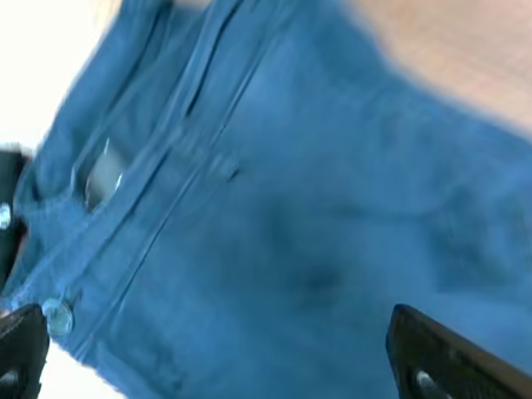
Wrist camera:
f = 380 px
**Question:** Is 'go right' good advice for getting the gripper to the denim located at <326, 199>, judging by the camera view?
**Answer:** yes

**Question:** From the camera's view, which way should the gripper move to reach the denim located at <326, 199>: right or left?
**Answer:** right

